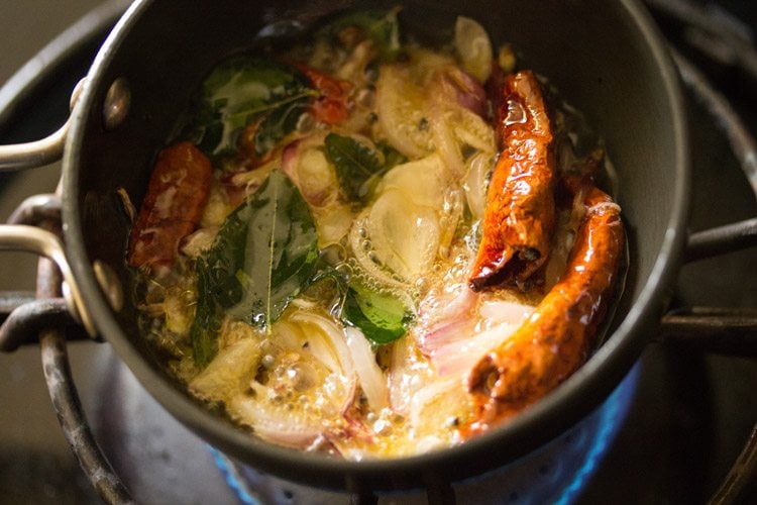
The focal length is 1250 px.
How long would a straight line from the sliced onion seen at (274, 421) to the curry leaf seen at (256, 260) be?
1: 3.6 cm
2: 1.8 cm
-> 1
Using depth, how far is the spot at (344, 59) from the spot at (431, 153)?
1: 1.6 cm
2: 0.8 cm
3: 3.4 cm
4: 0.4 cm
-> 3
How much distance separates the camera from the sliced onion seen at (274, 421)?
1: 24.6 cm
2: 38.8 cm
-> 1
